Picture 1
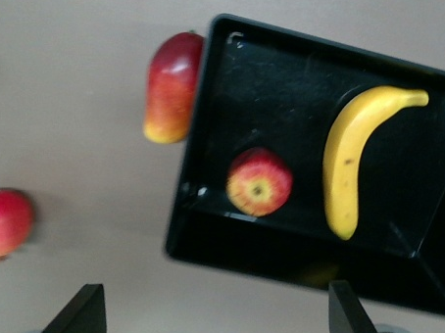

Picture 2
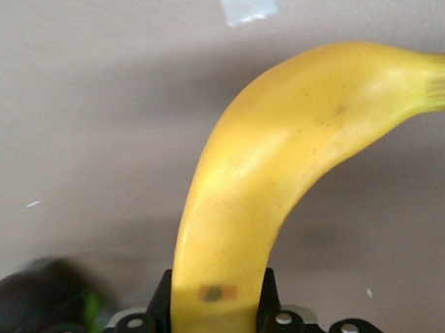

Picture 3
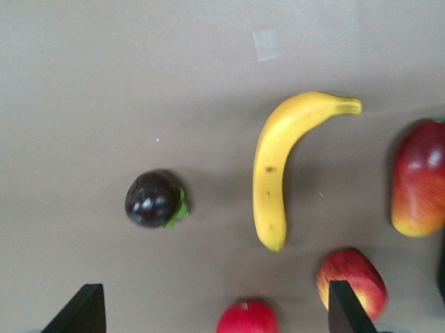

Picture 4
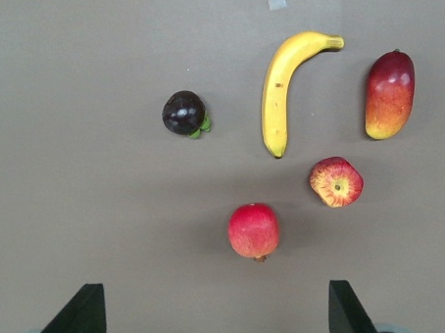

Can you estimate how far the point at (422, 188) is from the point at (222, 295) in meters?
0.356 metres

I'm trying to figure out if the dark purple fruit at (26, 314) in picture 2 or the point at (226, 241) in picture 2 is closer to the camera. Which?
The point at (226, 241) in picture 2.

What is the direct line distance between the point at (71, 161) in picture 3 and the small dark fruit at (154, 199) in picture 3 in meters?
Best guess: 0.133 metres.

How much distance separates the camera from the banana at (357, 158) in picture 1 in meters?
It's about 0.409 metres away.

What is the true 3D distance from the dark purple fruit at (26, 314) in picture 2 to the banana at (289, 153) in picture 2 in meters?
Around 0.160 metres, point to point.

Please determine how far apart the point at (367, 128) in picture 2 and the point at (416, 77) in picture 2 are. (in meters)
Estimated: 0.022 metres.

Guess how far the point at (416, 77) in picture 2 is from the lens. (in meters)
That's 0.112 metres.

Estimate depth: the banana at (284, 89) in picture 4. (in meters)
Its depth is about 0.517 metres.

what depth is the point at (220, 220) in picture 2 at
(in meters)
Maybe 0.117 metres.

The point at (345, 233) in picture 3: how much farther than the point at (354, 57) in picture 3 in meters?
Roughly 0.062 metres farther from the camera.

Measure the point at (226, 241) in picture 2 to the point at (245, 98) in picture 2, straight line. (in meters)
Somewhere around 0.045 metres.

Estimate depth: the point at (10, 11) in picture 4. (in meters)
I'd estimate 0.562 metres.

